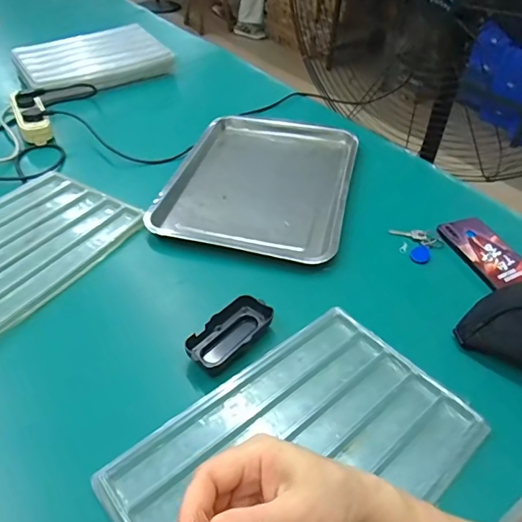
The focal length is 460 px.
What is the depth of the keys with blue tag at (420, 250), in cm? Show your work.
Opposite edges: (388, 231), (442, 245)
Real size ~ 8.3 cm
Size in pixels = sqrt((442 - 388)**2 + (245 - 231)**2) = 56 px
Distance from the camera = focal length * real size / size in pixels = 460 * 8.3 / 56 = 68.2 cm
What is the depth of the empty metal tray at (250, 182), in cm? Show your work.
Opposite edges: (148, 209), (339, 245)
Real size ~ 33.5 cm
Size in pixels = sqrt((339 - 148)**2 + (245 - 209)**2) = 194 px
Distance from the camera = focal length * real size / size in pixels = 460 * 33.5 / 194 = 79.4 cm
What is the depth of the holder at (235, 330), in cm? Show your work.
Opposite edges: (196, 363), (264, 303)
Real size ~ 10.7 cm
Size in pixels = sqrt((264 - 196)**2 + (363 - 303)**2) = 91 px
Distance from the camera = focal length * real size / size in pixels = 460 * 10.7 / 91 = 54.1 cm
